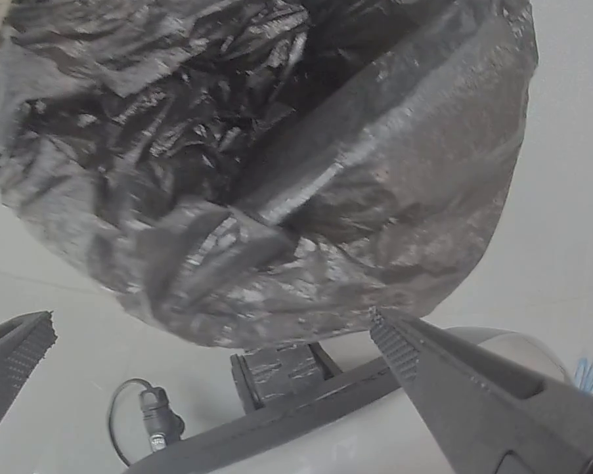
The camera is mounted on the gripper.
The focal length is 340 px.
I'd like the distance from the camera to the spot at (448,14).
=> I'd estimate 13 cm.
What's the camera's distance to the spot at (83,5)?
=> 9 cm or so.
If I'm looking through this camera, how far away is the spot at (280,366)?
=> 28 cm.
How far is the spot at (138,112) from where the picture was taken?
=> Estimated at 12 cm.
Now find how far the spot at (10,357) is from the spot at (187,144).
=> roughly 12 cm
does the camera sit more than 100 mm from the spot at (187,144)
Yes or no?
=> yes
